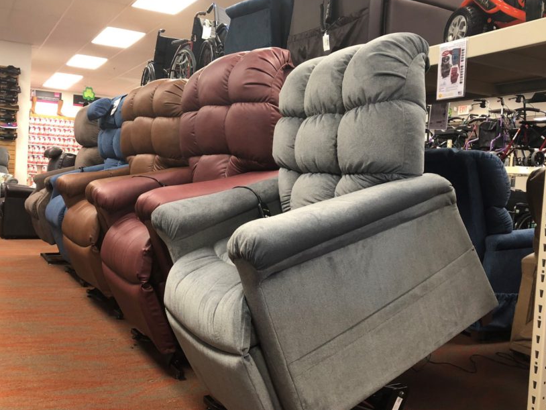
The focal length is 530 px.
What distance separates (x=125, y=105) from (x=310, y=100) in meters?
2.09

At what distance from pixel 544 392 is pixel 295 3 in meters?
2.02

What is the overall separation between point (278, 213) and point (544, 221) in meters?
0.88

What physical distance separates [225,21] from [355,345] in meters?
3.68

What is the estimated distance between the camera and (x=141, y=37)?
8331mm

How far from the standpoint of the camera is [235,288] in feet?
4.06

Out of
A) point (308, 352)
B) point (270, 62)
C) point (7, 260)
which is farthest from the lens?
point (7, 260)

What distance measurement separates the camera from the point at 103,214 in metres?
2.38

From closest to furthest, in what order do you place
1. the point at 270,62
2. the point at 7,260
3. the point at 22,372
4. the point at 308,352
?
the point at 308,352
the point at 22,372
the point at 270,62
the point at 7,260

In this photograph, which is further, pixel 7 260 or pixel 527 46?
pixel 7 260

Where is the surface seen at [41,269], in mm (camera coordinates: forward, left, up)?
(3898, 1734, -482)

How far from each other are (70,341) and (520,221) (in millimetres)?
3415

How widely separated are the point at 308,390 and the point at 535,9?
1.18m

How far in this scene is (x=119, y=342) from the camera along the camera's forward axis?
7.46 ft

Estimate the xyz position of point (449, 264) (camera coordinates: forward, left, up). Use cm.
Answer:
(143, -47, -16)

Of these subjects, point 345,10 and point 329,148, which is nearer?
point 329,148

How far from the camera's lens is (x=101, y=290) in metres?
2.67

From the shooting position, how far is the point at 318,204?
1252 millimetres

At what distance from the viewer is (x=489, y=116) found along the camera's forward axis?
6.03m

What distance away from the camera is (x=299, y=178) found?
1796 millimetres

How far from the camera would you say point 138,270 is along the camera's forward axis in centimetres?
191

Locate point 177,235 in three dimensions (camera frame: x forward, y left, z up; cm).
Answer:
(163, 30, -9)

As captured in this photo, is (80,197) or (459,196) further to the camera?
(80,197)
